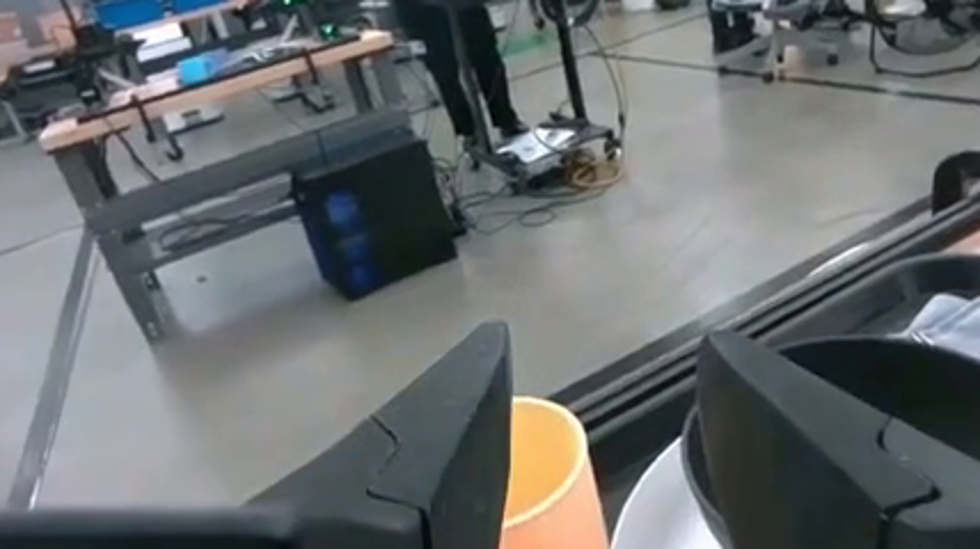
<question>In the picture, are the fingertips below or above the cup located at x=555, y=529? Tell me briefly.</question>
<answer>In the picture, the fingertips are above the cup located at x=555, y=529.</answer>
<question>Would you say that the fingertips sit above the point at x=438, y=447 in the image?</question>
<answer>Yes.</answer>
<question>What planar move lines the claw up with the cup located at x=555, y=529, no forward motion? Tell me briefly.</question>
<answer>0.4 cm to the left and 16.4 cm down, roughly.</answer>
